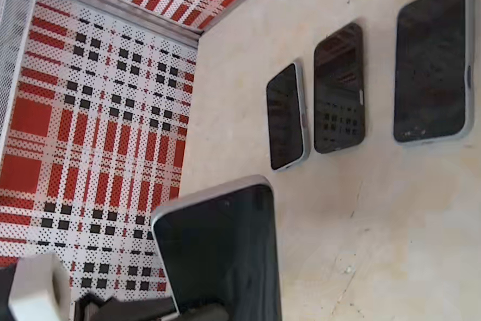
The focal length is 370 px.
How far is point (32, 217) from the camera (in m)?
0.764
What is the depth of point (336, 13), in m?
0.508
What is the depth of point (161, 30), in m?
0.930
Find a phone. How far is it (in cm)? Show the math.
Position in the image: (436, 22)
Edges: (395, 60), (472, 60)
Span in the image = 472 - 395 = 77 px
Real span: about 7.2 cm
Depth = focal length * real span / span in the image = 370 * 7.2 / 77 = 34.6 cm
